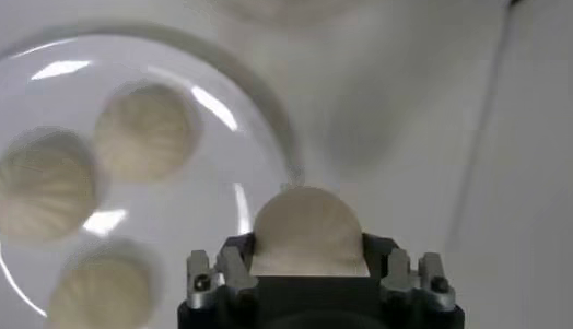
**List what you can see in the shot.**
A white plate, several pale round bun-like items, a dark gripper with metal parts, and a light work surface.

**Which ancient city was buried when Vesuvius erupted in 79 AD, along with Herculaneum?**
Pompeii was buried in that eruption.

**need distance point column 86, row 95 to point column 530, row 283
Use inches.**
Approx. 20.3 inches

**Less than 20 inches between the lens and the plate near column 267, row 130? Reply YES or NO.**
YES

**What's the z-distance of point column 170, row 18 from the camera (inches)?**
Approx. 13.4 inches

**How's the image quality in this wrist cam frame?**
It's a bit soft and low-res, with bright glare spots on the shiny surface.

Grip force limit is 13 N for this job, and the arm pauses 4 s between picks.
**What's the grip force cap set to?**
13 N

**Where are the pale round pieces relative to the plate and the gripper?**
Three are on the plate, and another is between the gripper's jaws next to the plate.

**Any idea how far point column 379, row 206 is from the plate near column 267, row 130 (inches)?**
Approx. 5.8 inches

